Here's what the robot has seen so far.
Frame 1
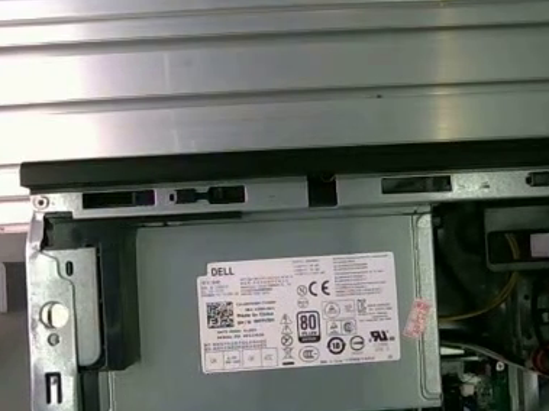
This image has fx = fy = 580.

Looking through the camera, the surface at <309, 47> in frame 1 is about 0.396 m away.
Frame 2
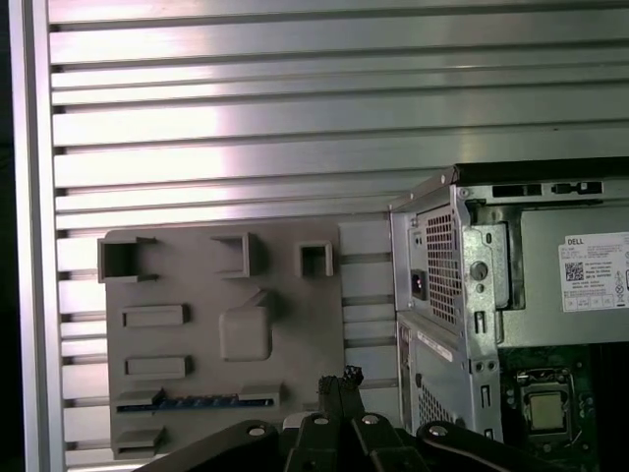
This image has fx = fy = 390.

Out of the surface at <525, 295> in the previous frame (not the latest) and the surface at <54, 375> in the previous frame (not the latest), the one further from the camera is the surface at <525, 295> in the previous frame (not the latest).
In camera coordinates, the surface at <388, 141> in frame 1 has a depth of 0.394 m.
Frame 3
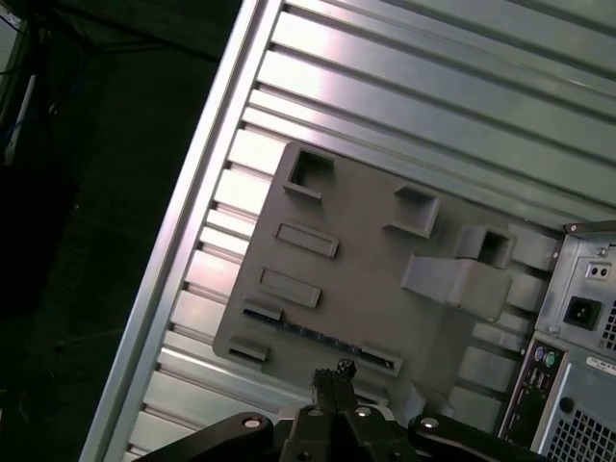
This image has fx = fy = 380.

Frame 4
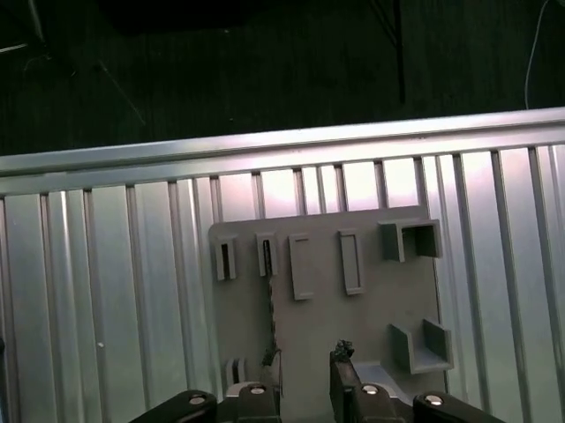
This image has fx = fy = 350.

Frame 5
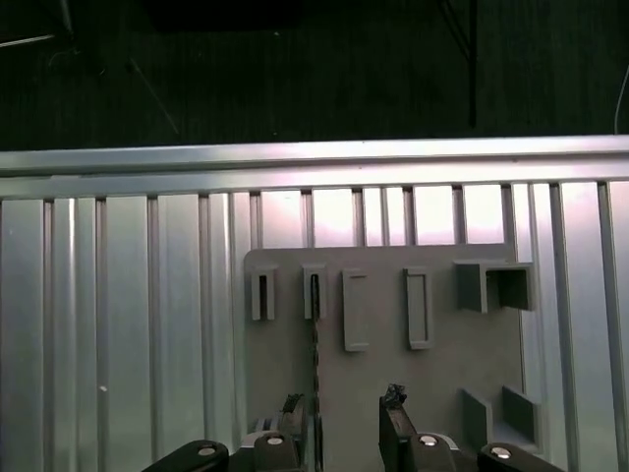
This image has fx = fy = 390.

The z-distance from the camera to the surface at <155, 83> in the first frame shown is 0.387 m.
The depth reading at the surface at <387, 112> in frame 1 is 0.395 m.
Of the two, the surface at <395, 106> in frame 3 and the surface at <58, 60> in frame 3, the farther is the surface at <58, 60> in frame 3.
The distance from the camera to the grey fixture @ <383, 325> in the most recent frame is 0.291 m.
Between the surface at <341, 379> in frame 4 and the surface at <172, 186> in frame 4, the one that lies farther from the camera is the surface at <172, 186> in frame 4.
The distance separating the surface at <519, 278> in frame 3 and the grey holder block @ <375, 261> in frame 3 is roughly 0.135 m.
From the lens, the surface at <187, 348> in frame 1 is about 0.217 m away.
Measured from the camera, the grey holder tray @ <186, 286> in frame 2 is 0.360 m away.
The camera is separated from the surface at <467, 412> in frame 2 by 0.204 m.
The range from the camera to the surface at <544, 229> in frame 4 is 0.344 m.
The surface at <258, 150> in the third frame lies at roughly 0.356 m from the camera.
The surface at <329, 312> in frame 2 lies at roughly 0.364 m from the camera.
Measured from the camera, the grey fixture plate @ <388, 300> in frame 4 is 0.327 m away.
